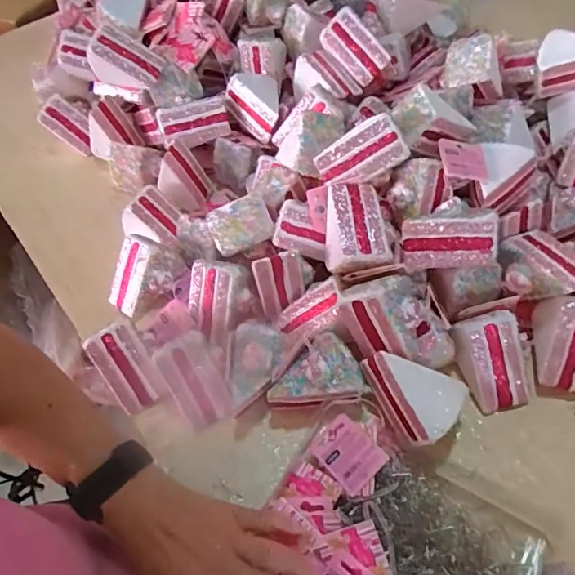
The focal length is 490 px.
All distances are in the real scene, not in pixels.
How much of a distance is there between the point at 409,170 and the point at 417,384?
0.23 metres

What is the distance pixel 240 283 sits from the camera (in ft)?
1.80

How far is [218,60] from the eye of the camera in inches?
28.31

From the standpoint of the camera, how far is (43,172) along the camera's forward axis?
0.82 meters

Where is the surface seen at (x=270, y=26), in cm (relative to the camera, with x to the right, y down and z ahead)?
(-2.5, -38.7, 72.5)

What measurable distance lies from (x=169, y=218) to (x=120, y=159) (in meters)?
0.14

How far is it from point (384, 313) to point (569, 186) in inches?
11.85

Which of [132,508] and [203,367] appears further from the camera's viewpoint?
[203,367]

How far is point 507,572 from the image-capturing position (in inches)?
15.63

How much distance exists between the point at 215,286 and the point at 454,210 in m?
0.26

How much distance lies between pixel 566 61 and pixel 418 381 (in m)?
0.45

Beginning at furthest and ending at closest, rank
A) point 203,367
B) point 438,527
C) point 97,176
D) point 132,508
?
point 97,176, point 203,367, point 438,527, point 132,508

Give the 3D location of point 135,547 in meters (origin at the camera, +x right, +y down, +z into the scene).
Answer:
(-0.115, 0.196, 0.368)

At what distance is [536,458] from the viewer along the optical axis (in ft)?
1.48

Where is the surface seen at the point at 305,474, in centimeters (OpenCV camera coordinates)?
(1.6, 16.9, 44.3)

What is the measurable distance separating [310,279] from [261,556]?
287 mm

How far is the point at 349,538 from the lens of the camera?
394 millimetres

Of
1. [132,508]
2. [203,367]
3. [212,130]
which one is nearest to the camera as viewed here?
[132,508]

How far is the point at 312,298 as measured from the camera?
52.7cm

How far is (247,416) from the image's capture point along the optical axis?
0.50 metres

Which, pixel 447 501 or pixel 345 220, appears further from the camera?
pixel 345 220

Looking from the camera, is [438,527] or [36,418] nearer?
[36,418]

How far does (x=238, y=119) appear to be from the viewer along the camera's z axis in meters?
0.69
